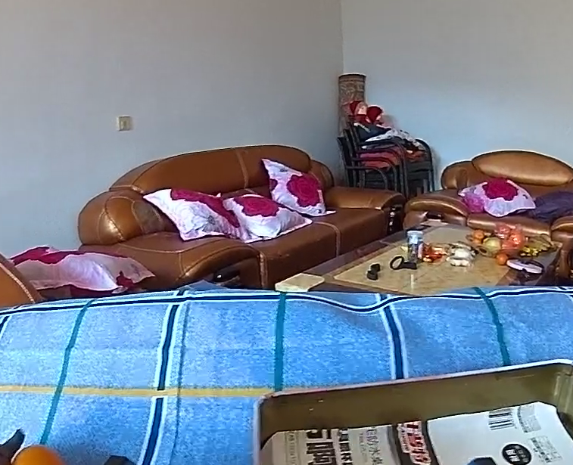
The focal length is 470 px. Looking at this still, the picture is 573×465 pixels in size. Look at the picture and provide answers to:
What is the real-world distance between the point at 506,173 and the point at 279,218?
199.6 cm

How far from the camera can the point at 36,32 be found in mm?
2096

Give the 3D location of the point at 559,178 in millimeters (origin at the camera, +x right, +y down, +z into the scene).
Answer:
(2097, -526, 3177)

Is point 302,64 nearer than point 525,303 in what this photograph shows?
No

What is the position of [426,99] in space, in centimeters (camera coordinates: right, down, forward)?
(126.5, -128.1, 407.8)

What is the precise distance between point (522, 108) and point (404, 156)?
3.877ft

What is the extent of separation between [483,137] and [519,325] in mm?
4003

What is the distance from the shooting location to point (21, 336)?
32.1cm

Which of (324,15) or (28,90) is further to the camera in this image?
(324,15)

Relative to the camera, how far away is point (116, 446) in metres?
0.252

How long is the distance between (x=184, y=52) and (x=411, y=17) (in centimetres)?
228.9

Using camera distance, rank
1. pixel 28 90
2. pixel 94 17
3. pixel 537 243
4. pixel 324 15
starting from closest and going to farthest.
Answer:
pixel 537 243 < pixel 28 90 < pixel 94 17 < pixel 324 15

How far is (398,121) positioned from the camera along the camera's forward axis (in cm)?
426.2

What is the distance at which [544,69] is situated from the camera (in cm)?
344.3

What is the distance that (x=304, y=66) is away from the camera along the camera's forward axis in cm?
397.0

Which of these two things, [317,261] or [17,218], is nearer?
[17,218]

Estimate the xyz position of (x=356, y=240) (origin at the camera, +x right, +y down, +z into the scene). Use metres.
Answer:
(0.433, 0.047, 2.895)

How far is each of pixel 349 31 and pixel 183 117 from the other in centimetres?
228.7

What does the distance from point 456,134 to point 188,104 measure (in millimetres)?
2371

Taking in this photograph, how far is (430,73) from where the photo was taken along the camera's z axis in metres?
4.020

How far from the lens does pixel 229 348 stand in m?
0.302

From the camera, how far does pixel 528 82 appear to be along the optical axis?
3.546m

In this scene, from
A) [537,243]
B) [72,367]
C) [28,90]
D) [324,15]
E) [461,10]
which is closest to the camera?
[72,367]
